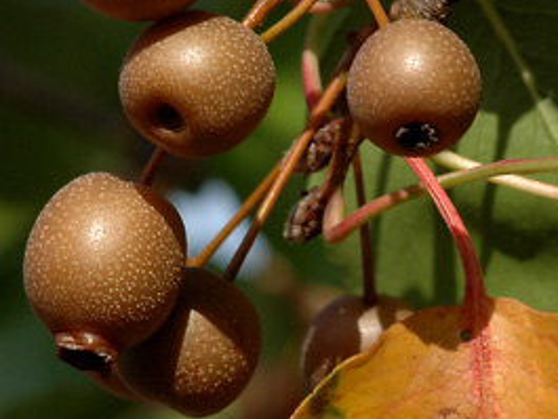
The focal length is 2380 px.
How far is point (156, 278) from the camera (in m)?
0.184
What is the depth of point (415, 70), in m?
0.177
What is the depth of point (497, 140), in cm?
22.1
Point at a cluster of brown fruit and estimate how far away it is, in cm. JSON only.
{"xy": [175, 110], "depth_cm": 18.3}
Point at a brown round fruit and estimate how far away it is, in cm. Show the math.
Pixel: (104, 268)
Endpoints: (81, 367), (123, 180)
Size in the image = √((123 - 81)² + (367 - 180)²) = 192 px
True size ≈ 1.5 cm
Distance from the camera = focal length · true size / size in the image = 2380 · 1.5 / 192 = 18.6 cm
